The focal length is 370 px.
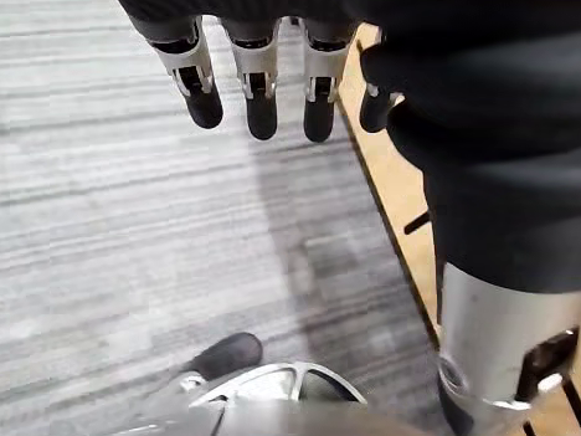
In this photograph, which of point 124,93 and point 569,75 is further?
point 124,93

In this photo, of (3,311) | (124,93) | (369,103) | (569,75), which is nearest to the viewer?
(569,75)

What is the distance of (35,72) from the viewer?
69.2 centimetres

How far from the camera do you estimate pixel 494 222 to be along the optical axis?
0.068m

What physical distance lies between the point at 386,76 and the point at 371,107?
9.8 cm

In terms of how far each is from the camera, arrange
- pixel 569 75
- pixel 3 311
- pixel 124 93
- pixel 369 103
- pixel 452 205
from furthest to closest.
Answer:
1. pixel 124 93
2. pixel 3 311
3. pixel 369 103
4. pixel 452 205
5. pixel 569 75

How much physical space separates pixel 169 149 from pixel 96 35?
11.20 inches

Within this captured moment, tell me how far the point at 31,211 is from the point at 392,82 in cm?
68.4

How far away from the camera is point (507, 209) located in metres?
0.065

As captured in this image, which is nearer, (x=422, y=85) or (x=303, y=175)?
(x=422, y=85)

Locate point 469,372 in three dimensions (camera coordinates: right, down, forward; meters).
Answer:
(0.047, 0.040, 0.096)

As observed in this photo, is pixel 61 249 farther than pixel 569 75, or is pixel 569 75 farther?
pixel 61 249

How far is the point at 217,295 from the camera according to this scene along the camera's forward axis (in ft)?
1.990

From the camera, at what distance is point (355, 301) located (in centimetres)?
64.3

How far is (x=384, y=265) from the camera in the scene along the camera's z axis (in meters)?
0.676

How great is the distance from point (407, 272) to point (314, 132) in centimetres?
54.7

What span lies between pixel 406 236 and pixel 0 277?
0.625 m

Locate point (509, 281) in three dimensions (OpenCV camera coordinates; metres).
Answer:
(0.044, 0.013, 0.075)

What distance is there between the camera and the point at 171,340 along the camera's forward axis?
1.873 ft

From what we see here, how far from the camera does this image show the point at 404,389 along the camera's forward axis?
606 millimetres

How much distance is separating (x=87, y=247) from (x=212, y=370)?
0.275 metres

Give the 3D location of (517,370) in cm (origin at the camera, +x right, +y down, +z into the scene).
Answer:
(5.5, 3.7, 8.9)

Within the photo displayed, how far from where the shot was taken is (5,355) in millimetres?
525
